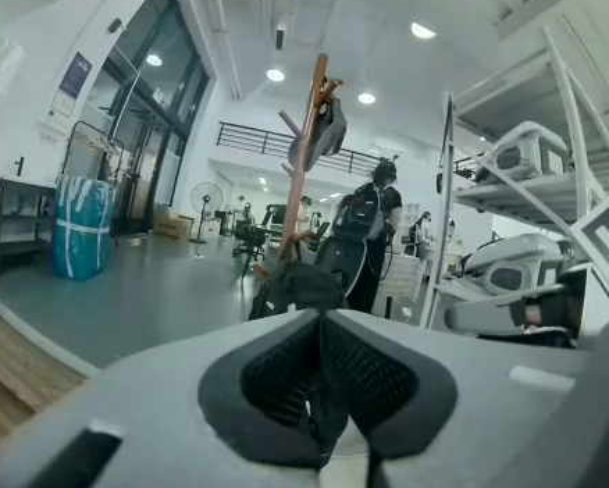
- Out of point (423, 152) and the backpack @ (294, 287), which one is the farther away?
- point (423, 152)
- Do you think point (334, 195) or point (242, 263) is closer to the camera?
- point (242, 263)
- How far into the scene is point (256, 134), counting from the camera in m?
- ~5.73 metres
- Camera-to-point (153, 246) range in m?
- ~3.26 metres
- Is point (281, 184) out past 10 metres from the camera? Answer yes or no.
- no
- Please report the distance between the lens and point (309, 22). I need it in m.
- ~2.92 metres
